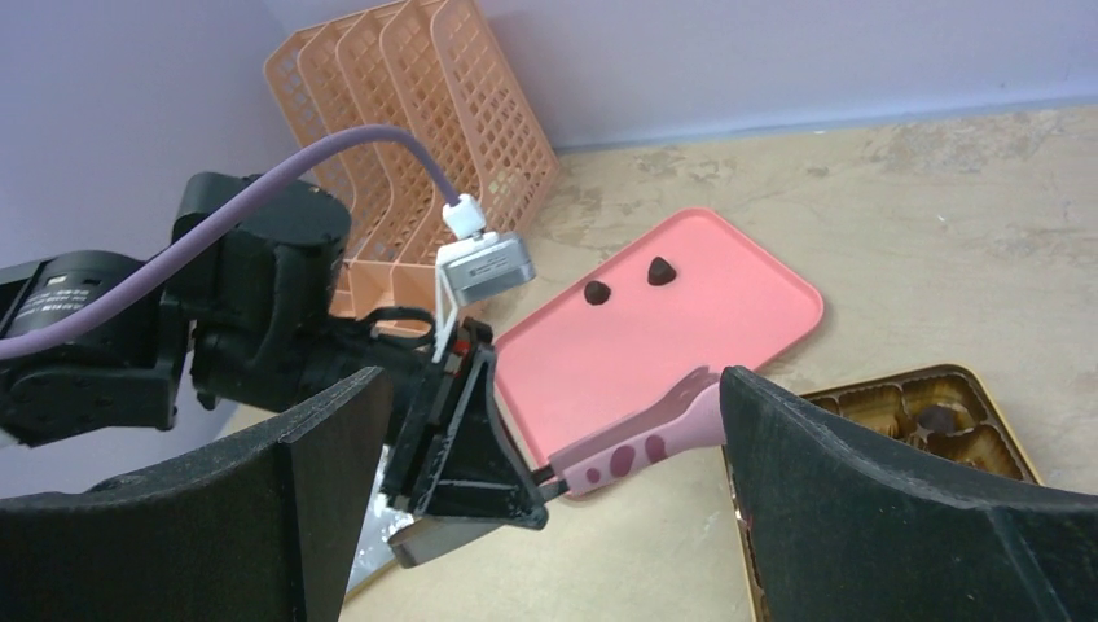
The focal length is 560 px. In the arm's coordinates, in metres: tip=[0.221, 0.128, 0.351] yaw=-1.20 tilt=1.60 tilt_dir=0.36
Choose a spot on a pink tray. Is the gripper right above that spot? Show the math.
Pink tray: at (592, 359)
Spot straight below the gripper: below the image
Gap right in the image ≈ -0.108 m
Gap up in the image ≈ 0.261 m
Image right, in the arm's axes = (cos(yaw), sin(yaw)) = (cos(-1.20), sin(-1.20)) = (0.362, -0.932)
Image up, in the arm's axes = (-sin(yaw), cos(yaw)) = (0.932, 0.362)
Move = gap right × image right + gap up × image up = -0.108 × (0.362, -0.932) + 0.261 × (0.932, 0.362) = (0.204, 0.195) m
Target = tip + move = (0.221, 0.128) + (0.204, 0.195) = (0.425, 0.323) m
Distance to move = √(0.204² + 0.195²) = 0.282 m
Lined up (within 0.02 m)? 0.282 ≥ 0.02, so no
